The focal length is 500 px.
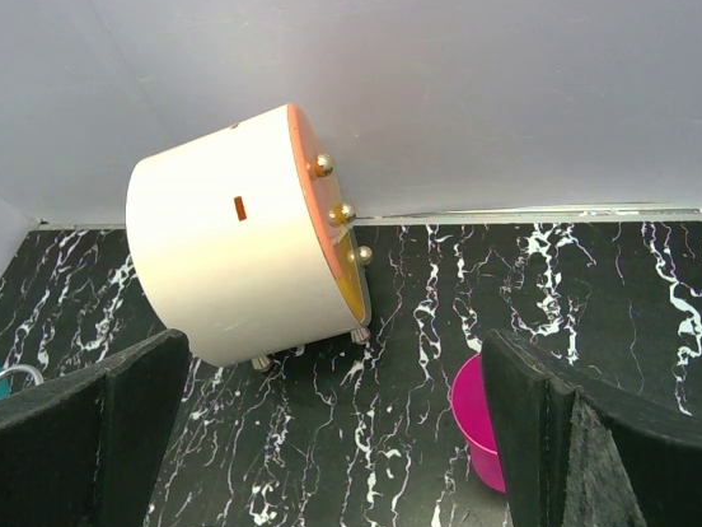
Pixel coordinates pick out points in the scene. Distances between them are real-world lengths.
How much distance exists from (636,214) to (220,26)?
0.53 m

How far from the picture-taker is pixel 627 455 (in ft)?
0.23

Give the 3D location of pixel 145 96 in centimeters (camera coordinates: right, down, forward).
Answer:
(-25.6, -20.8, 63.2)

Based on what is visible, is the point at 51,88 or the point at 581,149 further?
the point at 51,88

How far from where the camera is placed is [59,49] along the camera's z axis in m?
0.60

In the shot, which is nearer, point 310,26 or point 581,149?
point 310,26

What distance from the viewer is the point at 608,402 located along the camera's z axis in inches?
3.41

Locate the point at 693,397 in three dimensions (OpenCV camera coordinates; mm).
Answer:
(333, 130, 470)

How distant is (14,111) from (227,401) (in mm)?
495

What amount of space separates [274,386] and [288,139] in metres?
0.30

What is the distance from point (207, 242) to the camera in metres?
0.43

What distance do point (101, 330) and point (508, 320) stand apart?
0.56 m

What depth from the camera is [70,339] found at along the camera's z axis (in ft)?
2.37

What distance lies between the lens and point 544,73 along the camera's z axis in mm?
510

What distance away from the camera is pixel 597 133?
1.811 ft

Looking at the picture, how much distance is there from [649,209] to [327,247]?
42.3cm

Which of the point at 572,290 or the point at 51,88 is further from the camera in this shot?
the point at 51,88

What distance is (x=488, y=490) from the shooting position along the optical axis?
47.0 cm

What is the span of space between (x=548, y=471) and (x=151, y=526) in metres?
0.56

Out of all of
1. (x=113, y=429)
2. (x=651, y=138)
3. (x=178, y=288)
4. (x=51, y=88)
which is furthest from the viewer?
(x=51, y=88)

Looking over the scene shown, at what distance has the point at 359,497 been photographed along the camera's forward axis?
19.62 inches

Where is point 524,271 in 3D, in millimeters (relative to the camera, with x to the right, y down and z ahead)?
(209, 10, 597)

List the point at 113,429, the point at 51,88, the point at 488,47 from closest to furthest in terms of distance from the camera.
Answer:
the point at 113,429
the point at 488,47
the point at 51,88
